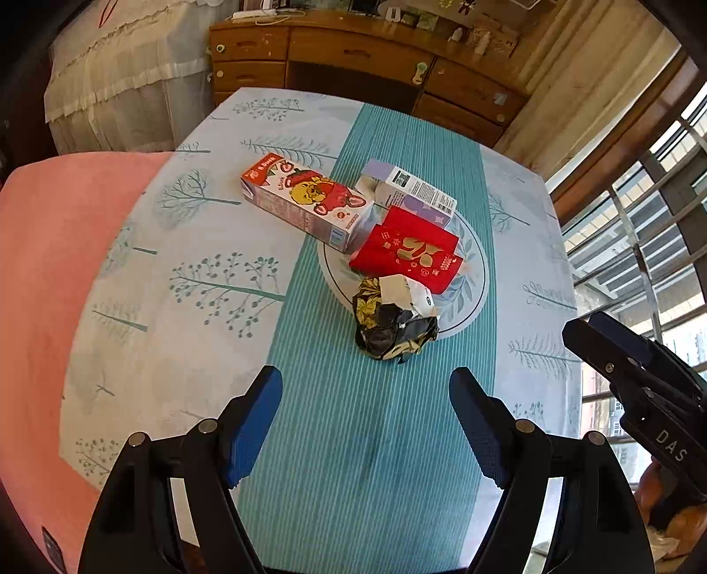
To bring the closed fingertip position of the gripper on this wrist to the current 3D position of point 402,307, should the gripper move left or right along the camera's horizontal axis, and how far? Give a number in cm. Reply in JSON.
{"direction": "right", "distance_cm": 3.1}

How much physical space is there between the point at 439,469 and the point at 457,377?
0.571ft

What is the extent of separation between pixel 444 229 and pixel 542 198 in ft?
0.996

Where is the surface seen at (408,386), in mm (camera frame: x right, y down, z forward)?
(42, 78, 246)

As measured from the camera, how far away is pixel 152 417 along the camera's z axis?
180 mm

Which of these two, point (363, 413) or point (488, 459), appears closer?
point (488, 459)

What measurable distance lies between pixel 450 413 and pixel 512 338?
0.122m

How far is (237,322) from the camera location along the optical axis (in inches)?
9.17

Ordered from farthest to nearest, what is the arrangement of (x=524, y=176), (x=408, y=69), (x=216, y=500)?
(x=408, y=69) > (x=524, y=176) > (x=216, y=500)

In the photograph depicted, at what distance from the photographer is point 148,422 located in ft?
0.582

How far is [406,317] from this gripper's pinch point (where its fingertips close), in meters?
0.094

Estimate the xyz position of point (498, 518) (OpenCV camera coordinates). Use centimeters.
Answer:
(3.2, 5.2, 4.4)

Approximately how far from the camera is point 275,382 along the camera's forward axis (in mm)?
112

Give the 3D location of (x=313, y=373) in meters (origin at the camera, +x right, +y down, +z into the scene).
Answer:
(-0.045, 0.063, 0.233)

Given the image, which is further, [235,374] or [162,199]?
[162,199]

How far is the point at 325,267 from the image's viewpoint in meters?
0.271

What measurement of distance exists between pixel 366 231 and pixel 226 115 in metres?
0.336

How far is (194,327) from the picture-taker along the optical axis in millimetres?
221

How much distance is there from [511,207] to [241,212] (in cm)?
39.4

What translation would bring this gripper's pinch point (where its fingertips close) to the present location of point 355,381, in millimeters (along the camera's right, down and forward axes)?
(-8, 36, 107)

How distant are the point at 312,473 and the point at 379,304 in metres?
0.158

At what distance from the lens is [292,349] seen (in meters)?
0.236

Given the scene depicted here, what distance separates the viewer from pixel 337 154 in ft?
1.104

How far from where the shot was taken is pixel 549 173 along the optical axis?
0.548 metres

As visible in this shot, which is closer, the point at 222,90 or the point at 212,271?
the point at 212,271

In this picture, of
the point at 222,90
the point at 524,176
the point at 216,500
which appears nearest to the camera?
the point at 216,500

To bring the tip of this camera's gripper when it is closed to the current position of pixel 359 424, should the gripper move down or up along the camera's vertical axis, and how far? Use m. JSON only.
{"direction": "down", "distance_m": 0.073}
